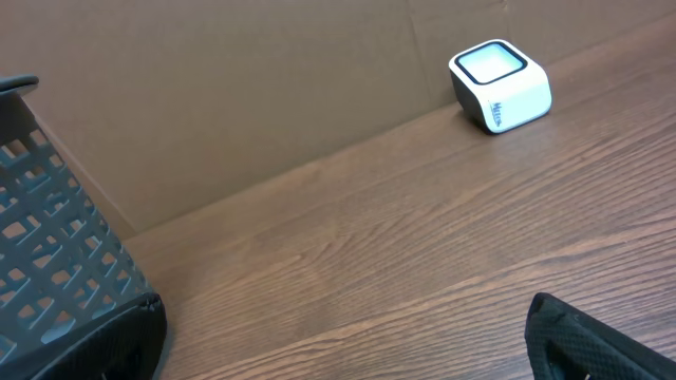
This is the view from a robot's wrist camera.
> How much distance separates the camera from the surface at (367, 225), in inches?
Estimated at 16.2 inches.
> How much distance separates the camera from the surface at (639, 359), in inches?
Estimated at 2.4 inches.
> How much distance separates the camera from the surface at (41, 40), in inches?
Estimated at 21.0 inches.
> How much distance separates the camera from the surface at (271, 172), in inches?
Estimated at 26.1 inches.
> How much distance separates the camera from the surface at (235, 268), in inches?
Estimated at 17.5 inches.
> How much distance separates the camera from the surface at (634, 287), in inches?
Estimated at 9.2 inches.
